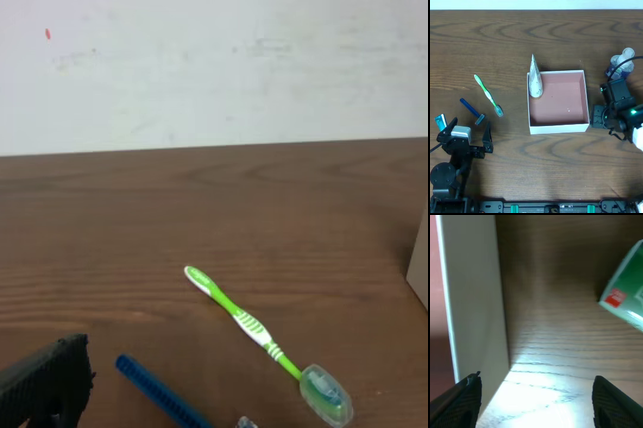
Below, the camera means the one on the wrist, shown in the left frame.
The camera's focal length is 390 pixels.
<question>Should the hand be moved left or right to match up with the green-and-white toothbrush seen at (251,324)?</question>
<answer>left</answer>
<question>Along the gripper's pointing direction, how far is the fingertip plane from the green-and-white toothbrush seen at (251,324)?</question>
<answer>15.7 cm</answer>
